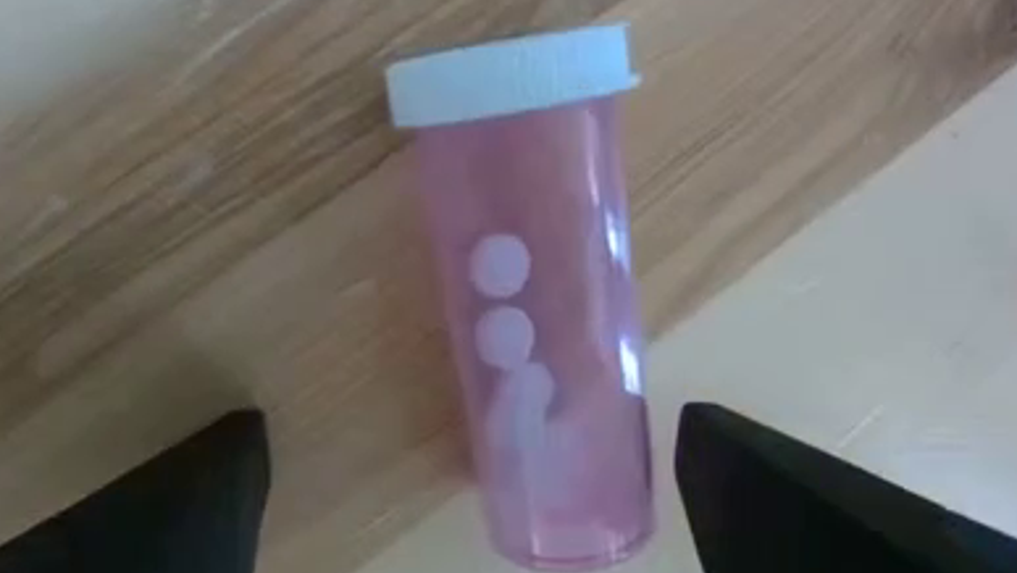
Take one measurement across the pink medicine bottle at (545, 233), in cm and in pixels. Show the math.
Real size ≈ 6.3 cm
Edges: (503, 44), (618, 562)
Size in the image = √((618 − 503)² + (562 − 44)²) = 531 px
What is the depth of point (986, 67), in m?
0.126
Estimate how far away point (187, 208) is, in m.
0.099
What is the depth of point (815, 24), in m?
0.117
